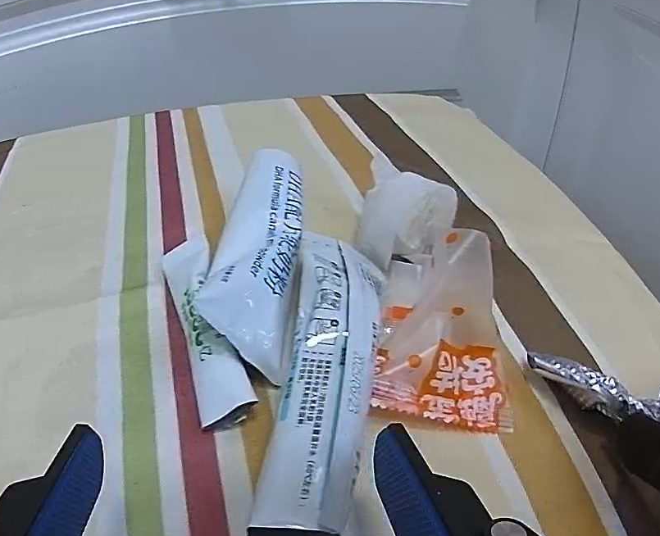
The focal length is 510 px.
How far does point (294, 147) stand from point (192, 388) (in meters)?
0.19

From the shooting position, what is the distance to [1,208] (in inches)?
10.28

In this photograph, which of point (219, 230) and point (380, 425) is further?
point (219, 230)

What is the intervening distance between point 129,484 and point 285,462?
2.24 inches

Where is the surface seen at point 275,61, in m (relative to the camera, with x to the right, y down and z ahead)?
(-0.051, -0.218, 0.499)

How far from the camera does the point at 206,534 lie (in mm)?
133

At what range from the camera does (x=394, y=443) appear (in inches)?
4.25

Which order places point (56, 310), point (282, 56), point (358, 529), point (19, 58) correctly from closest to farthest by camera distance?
point (358, 529) < point (56, 310) < point (19, 58) < point (282, 56)

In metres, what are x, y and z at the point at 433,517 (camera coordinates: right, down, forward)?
(0.020, 0.044, 0.083)

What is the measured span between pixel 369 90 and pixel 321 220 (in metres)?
0.37

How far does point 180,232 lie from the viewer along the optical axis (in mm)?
246

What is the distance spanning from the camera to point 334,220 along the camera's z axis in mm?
258

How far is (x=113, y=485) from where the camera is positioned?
14.1 centimetres

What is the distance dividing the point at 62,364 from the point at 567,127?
2.172ft

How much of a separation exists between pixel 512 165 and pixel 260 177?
0.592 feet

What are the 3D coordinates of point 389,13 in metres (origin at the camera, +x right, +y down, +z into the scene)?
(0.075, -0.284, 0.515)

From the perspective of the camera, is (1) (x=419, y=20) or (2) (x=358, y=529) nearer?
(2) (x=358, y=529)

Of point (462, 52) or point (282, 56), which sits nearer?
point (282, 56)

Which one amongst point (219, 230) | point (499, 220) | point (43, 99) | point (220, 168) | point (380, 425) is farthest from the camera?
point (43, 99)

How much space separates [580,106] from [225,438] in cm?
62.4

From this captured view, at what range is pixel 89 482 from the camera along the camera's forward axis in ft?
0.32

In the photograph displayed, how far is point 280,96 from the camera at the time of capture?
527 millimetres

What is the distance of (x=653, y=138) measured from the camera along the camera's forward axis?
0.49 metres
